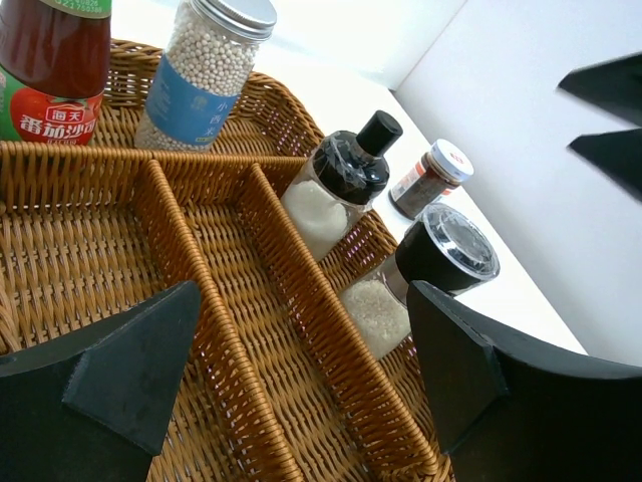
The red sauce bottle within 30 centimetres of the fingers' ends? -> yes
